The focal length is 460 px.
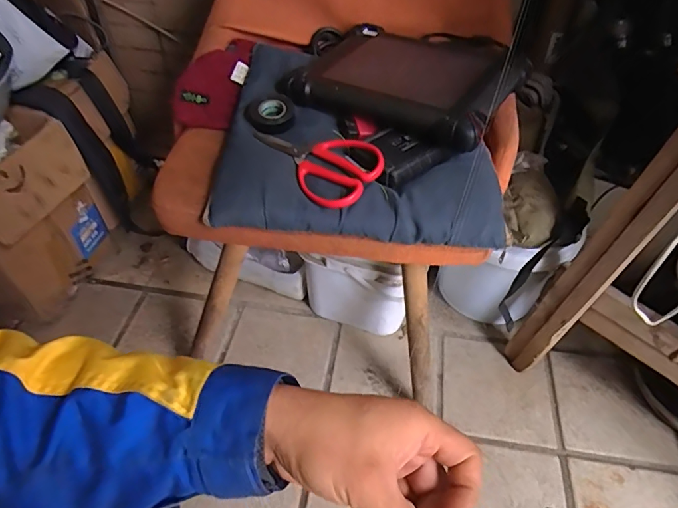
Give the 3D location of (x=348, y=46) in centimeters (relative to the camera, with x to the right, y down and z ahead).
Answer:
(1.6, -32.5, 72.7)

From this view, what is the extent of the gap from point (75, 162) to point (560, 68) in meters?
0.98

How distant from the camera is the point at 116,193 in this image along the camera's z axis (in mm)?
991

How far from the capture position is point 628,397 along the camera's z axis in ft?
2.83

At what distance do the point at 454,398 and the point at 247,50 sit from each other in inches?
27.62

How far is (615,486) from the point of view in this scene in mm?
745

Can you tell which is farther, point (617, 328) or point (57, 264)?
point (57, 264)

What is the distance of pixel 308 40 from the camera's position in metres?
0.79

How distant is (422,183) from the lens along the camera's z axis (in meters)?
0.58

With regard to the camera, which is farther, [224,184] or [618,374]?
[618,374]

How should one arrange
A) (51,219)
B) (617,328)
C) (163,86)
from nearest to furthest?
1. (617,328)
2. (51,219)
3. (163,86)

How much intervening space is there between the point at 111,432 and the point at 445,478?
0.22 m

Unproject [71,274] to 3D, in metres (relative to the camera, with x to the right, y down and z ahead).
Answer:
(-0.557, 0.043, 0.974)

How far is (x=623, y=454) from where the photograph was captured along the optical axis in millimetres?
782

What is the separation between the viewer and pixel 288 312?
3.196 feet

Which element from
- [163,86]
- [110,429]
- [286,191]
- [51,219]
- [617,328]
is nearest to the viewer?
[110,429]

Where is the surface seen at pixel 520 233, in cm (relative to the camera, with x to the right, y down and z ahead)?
(29.9, -3.3, 75.3)

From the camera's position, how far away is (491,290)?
2.927 ft

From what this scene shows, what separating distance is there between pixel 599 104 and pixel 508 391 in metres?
0.68

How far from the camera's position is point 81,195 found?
942mm

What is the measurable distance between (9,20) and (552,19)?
972 millimetres

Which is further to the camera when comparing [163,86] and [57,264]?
[163,86]

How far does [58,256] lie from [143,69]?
493mm
